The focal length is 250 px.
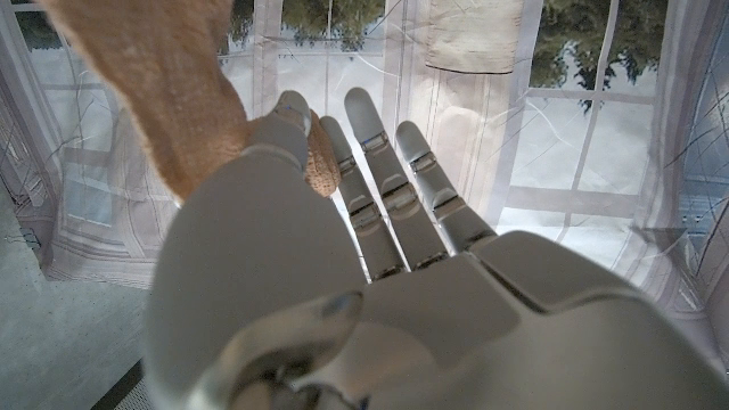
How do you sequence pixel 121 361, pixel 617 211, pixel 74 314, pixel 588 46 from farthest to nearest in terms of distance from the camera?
pixel 121 361
pixel 74 314
pixel 617 211
pixel 588 46

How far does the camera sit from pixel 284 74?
362mm

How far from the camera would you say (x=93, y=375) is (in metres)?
0.985

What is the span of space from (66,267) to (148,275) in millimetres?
222

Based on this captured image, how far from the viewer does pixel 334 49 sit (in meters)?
0.345

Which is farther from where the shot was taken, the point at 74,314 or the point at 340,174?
the point at 74,314

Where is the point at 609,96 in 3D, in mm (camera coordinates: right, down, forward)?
(322, -136, 325)

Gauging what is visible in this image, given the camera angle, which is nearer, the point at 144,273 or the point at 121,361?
the point at 144,273

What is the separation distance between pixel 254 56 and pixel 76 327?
1161 millimetres

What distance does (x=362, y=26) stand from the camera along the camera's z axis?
1.098 feet

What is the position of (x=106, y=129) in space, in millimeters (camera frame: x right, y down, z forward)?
(-498, -148, 499)

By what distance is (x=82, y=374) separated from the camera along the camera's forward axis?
36.98 inches

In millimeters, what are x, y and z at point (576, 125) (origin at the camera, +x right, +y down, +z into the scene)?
(286, -103, 333)

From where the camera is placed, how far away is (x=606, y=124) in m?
0.331

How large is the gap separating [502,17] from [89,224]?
82.3 cm

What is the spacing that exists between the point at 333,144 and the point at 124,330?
146.6 cm

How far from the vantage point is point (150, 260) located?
0.533 m

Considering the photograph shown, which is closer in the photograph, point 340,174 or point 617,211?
point 340,174

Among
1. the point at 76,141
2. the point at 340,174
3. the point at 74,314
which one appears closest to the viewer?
the point at 340,174

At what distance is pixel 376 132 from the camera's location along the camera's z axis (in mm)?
128

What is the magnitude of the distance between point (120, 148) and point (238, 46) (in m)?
0.319

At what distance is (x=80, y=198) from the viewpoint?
1.781ft

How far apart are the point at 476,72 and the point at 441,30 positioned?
2.64 inches
